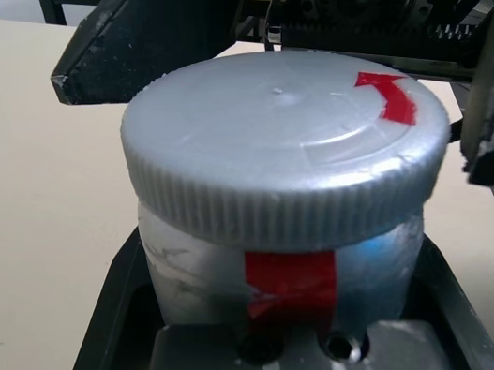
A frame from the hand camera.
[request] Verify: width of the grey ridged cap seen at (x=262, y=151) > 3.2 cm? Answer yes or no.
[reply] Yes
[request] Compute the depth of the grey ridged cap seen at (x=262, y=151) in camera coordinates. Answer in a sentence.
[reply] Seen from the camera, the grey ridged cap seen at (x=262, y=151) lies at a depth of 5.9 cm.
